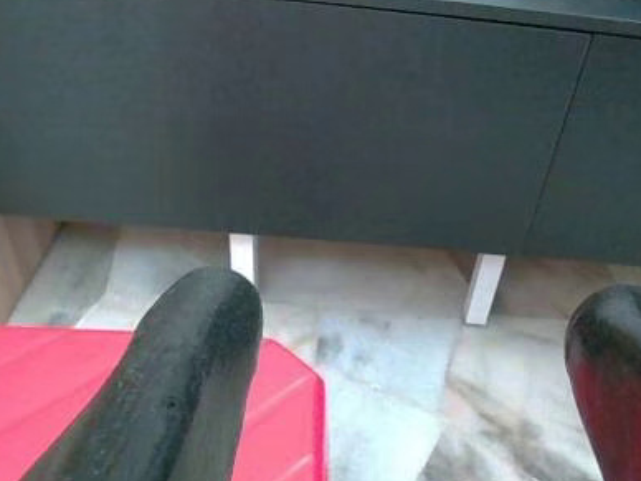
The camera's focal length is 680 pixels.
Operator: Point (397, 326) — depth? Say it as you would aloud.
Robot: One hundred fourteen centimetres.
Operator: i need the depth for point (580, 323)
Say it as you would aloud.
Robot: Ten centimetres.
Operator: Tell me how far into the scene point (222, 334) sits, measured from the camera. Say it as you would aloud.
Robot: Nine centimetres.
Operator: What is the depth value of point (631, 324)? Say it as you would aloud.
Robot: Eight centimetres.
